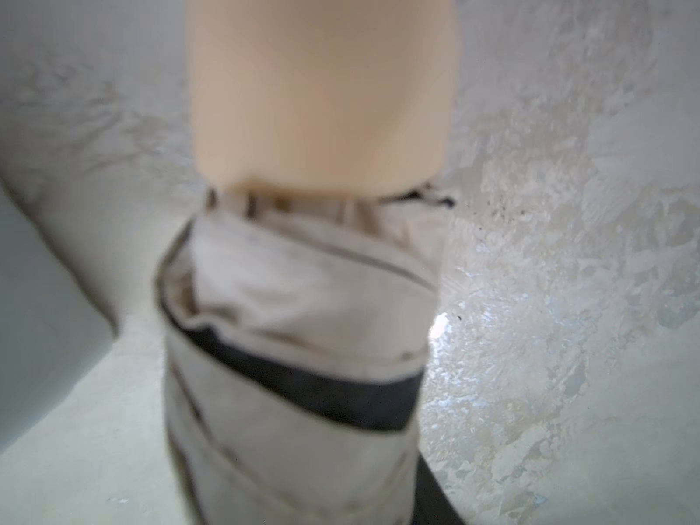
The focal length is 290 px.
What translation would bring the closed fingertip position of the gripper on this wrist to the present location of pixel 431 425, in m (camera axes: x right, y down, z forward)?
(0.062, 0.056, 0.116)

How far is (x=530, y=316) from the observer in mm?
197

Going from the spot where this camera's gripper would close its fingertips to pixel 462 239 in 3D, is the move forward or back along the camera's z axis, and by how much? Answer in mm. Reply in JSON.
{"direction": "forward", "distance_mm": 89}

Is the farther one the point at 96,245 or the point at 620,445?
the point at 620,445

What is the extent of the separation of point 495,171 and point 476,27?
7.2cm

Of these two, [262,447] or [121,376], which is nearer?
[262,447]

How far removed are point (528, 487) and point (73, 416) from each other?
33.6cm

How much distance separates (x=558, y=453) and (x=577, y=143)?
0.20 m

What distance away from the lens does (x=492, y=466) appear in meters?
0.22

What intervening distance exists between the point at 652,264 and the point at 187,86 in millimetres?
293

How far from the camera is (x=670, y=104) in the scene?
17.3 centimetres

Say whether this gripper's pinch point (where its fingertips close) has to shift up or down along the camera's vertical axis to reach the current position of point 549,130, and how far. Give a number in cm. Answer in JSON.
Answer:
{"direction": "up", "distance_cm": 12.0}

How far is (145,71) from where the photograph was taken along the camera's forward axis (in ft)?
0.52

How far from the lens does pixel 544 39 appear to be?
6.46 inches

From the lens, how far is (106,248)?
7.02 inches

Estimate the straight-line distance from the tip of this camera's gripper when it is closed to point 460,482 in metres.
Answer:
0.18

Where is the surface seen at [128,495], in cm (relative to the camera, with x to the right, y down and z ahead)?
(-17.2, 16.8, 21.7)

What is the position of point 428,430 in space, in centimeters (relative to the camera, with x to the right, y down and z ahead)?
(5.5, 11.0, 21.2)

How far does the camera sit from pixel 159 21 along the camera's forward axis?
15.5 cm

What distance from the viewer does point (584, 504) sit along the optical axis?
0.23 meters

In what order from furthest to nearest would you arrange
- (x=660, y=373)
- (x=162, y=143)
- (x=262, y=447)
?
(x=660, y=373) > (x=162, y=143) > (x=262, y=447)

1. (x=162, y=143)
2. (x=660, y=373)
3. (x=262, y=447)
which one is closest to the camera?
(x=262, y=447)

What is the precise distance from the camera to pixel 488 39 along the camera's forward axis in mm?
163

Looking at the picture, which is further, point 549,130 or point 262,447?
point 549,130

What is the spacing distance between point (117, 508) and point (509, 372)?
12.17 inches

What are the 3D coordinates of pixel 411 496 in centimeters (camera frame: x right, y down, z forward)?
(1.2, 4.5, 6.3)

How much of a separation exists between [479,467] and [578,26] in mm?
262
